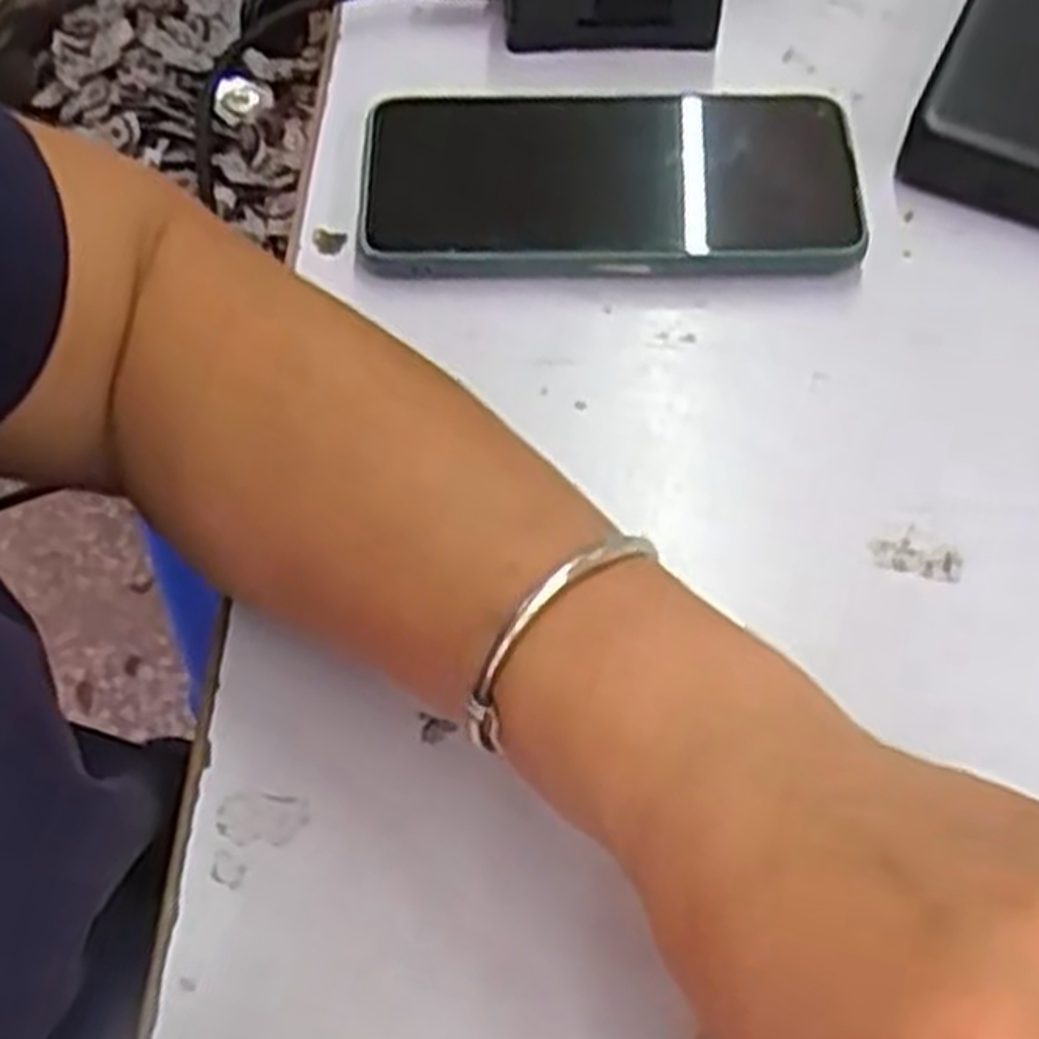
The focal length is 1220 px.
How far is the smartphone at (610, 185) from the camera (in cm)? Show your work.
Edge pixels: (360, 188), (861, 188)
Physical size across the line of sight ≈ 16.7 cm
Size in pixels = 861 - 360 = 501 px
Distance = focal length · physical size / size in pixels = 1220 · 16.7 / 501 = 40.7 cm
